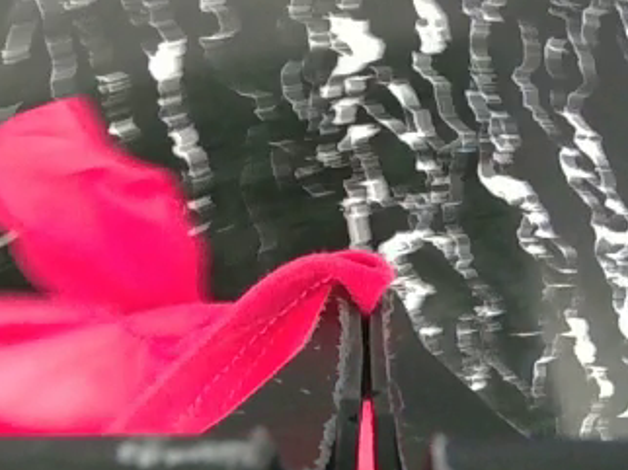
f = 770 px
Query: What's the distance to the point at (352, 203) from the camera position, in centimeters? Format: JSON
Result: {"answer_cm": 49.0}
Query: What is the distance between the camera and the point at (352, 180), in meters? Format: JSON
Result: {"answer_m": 0.492}
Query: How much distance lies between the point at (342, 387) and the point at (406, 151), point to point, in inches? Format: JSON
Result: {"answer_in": 16.1}
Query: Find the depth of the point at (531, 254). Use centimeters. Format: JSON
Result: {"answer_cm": 48.2}
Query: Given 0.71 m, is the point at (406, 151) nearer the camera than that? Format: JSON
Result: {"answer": true}
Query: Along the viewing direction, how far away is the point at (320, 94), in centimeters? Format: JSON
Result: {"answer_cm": 50.0}
